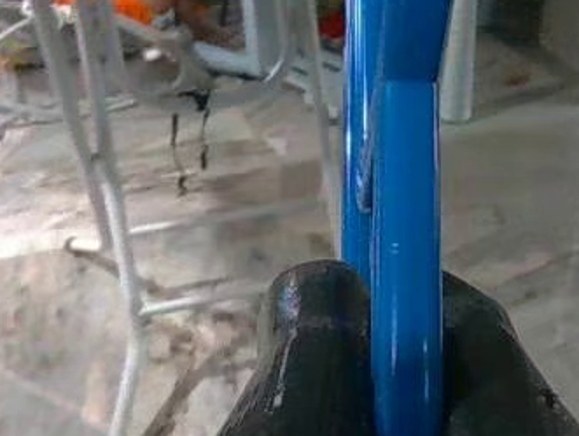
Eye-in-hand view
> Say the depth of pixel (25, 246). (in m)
Approximately 1.403 meters.
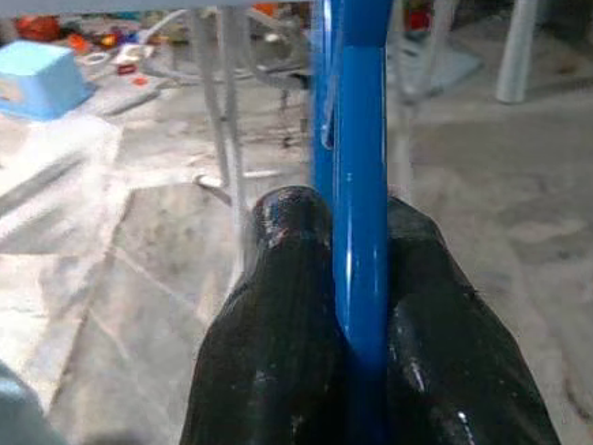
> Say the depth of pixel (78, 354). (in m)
Approximately 1.042 meters.
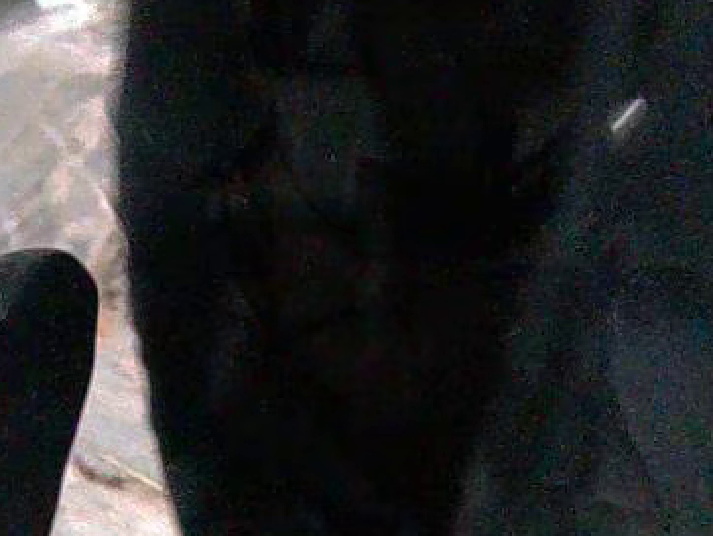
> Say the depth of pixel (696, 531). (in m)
Approximately 0.084 meters.
